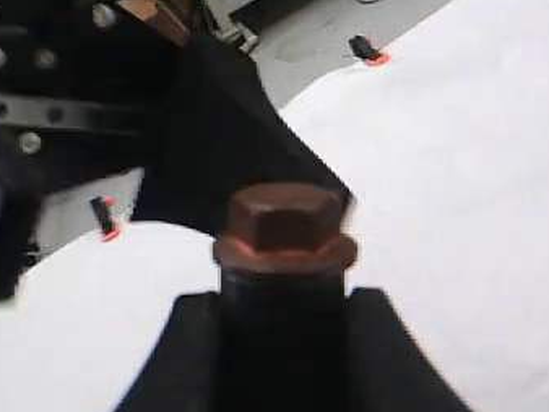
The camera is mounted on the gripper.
Operator: How far off is pixel <281, 378> from whoever took this picture?
Robot: 106 mm
Operator: hey which is further back, pixel <142, 234> or pixel <421, 247>
Robot: pixel <142, 234>
Operator: please estimate depth for pixel <237, 370>
Robot: 106 mm
Operator: How far away does pixel <442, 390> sit from the point where this was shot?
Robot: 94 mm
Operator: What's the camera depth reading for pixel <452, 411>?
Robot: 90 mm
